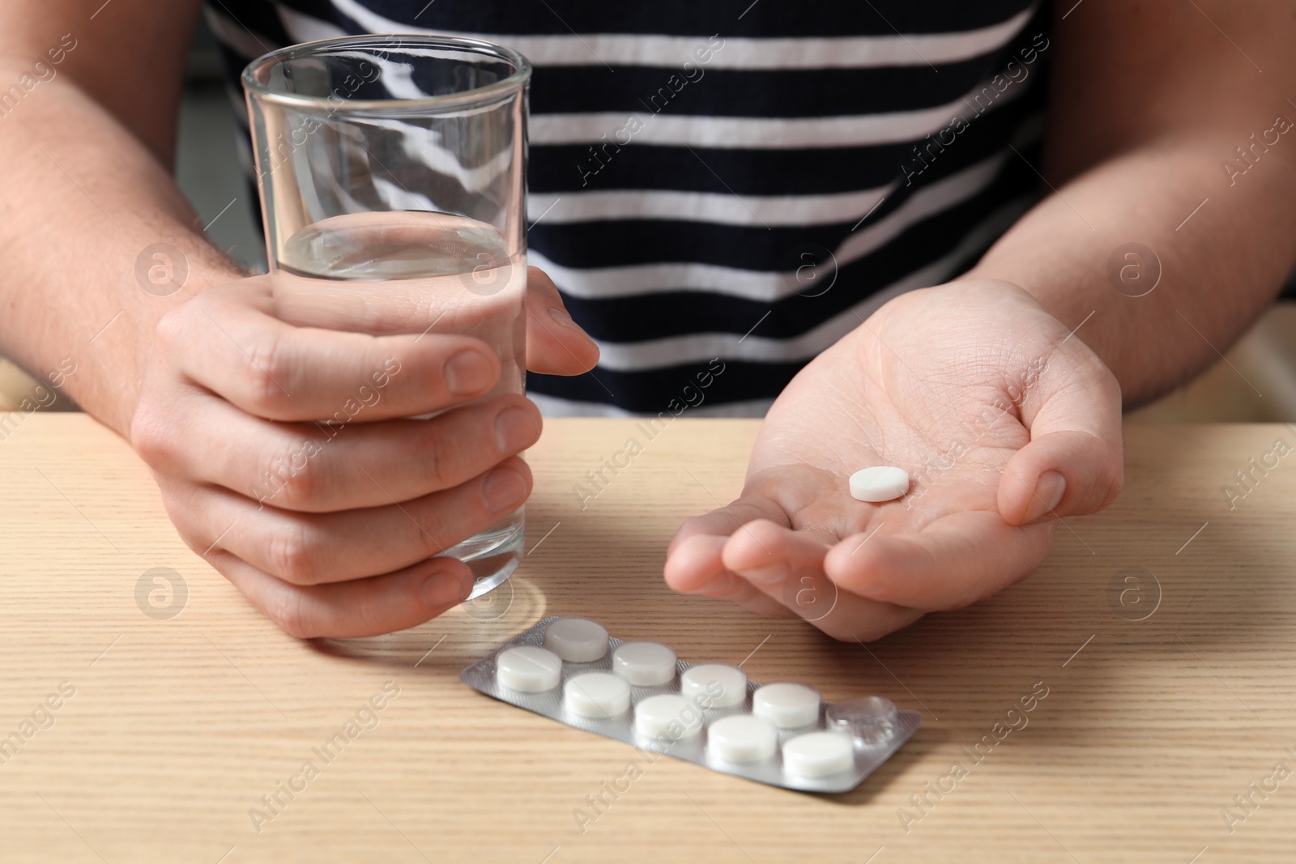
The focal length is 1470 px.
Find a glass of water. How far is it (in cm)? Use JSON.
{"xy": [406, 194], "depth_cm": 35.1}
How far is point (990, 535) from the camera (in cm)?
36.7
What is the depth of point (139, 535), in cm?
42.3
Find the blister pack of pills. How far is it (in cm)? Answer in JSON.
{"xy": [692, 706], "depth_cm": 34.7}
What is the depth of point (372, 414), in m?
0.352
